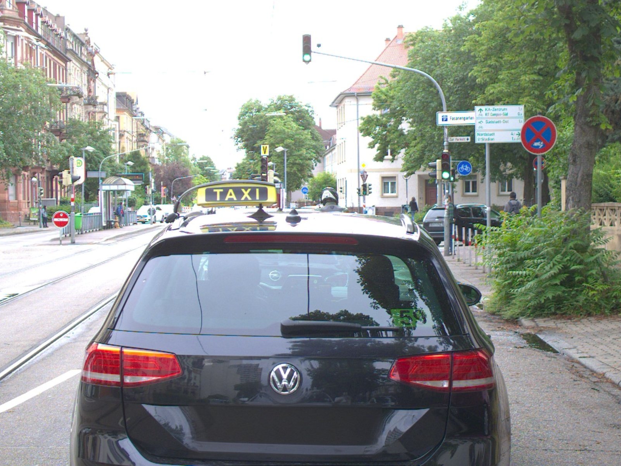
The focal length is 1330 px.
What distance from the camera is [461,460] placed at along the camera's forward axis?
4.71m

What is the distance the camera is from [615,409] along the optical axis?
34.2 ft

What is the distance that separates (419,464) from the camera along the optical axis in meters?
4.69

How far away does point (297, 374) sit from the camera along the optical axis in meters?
4.74

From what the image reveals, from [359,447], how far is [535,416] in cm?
547

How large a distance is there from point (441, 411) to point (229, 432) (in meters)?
0.76

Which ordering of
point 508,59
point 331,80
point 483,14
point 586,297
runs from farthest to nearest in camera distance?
1. point 331,80
2. point 483,14
3. point 508,59
4. point 586,297

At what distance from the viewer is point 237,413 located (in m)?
4.76

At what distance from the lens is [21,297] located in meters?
21.5

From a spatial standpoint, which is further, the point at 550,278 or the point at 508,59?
the point at 508,59

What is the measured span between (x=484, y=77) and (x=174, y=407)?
172 ft

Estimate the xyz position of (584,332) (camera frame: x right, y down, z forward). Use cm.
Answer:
(343, 123, 1664)

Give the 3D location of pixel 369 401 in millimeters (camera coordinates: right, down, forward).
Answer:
(210, 594, 4721)

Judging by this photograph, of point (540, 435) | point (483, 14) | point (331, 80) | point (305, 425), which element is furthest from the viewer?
point (331, 80)

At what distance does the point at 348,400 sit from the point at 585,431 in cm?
503

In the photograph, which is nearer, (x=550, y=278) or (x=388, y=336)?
(x=388, y=336)

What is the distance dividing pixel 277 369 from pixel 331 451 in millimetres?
348

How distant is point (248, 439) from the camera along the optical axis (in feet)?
15.6

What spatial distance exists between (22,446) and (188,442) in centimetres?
382

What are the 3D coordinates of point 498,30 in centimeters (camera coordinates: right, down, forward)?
(679, -727, 4808)

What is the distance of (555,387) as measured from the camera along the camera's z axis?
37.9 feet

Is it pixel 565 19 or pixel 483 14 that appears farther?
pixel 483 14

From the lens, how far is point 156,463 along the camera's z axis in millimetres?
4695
